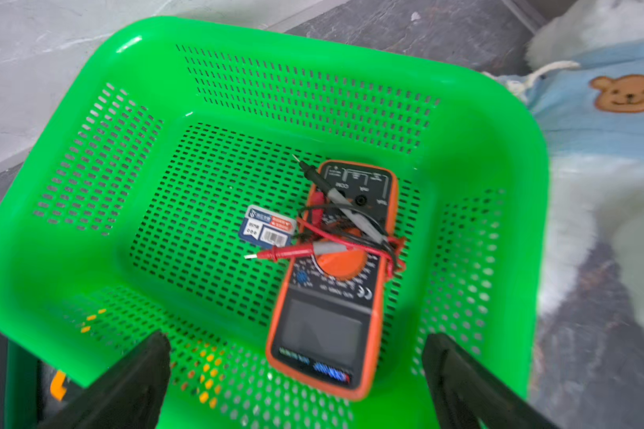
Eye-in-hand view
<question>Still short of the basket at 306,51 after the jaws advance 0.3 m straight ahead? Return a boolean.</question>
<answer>False</answer>
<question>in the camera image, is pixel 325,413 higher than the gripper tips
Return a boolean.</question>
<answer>False</answer>
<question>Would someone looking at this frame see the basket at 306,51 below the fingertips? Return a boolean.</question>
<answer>False</answer>
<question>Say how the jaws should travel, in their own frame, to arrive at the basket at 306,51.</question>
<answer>Right: 0.001 m, then up: 0.086 m, then forward: 0.176 m</answer>
